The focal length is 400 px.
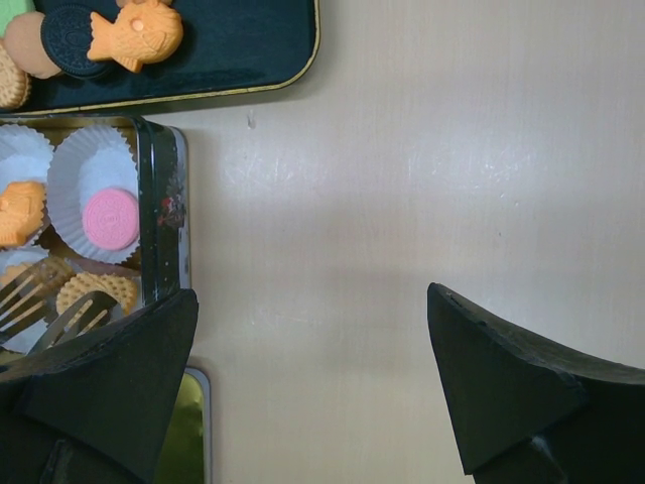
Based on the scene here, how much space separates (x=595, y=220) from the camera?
246mm

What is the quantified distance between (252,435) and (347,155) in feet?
0.713

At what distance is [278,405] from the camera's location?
0.962ft

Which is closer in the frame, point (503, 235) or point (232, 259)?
point (503, 235)

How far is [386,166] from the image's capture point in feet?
0.861

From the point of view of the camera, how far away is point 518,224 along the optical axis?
25.3cm

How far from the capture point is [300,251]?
0.278 m

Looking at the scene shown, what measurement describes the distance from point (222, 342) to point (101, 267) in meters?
0.101

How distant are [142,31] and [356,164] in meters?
0.162

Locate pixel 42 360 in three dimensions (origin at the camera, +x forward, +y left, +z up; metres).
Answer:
(0.082, 0.059, -0.024)

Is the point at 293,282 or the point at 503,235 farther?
the point at 293,282

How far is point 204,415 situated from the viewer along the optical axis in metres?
0.293

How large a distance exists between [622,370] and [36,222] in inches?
13.21

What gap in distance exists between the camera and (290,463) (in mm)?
297

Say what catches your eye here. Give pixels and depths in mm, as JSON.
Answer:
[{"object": "fish-shaped cookie", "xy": [136, 35], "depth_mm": 253}, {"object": "dark round cookie", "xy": [69, 40], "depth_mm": 260}, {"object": "tin", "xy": [161, 202], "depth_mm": 250}, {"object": "black tray", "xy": [252, 40], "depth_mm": 264}]

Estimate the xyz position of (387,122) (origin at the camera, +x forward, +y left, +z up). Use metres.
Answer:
(0.259, -0.041, 0.080)

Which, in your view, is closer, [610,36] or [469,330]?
[469,330]

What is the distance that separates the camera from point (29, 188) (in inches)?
11.14
